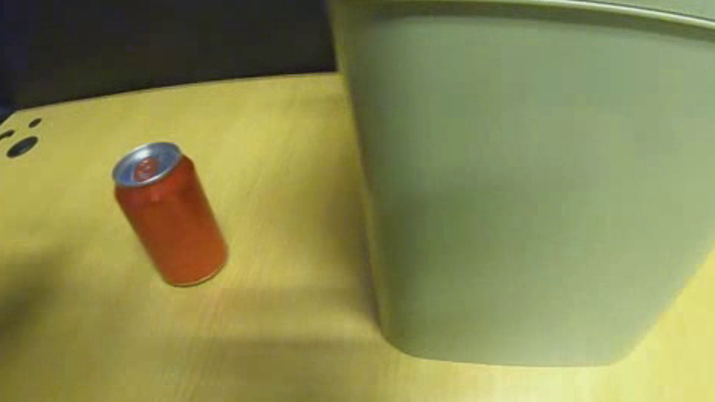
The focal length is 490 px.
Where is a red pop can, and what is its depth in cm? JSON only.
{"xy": [156, 187], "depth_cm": 32.0}
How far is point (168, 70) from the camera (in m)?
0.64
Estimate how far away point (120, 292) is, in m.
0.40
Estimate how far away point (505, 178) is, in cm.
16.9
